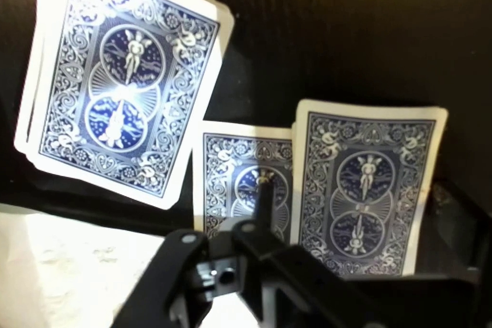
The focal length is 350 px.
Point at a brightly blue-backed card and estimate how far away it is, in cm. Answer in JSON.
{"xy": [133, 62], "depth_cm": 13.7}
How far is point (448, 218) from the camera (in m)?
0.150
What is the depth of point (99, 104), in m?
0.143
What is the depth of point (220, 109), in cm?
14.8
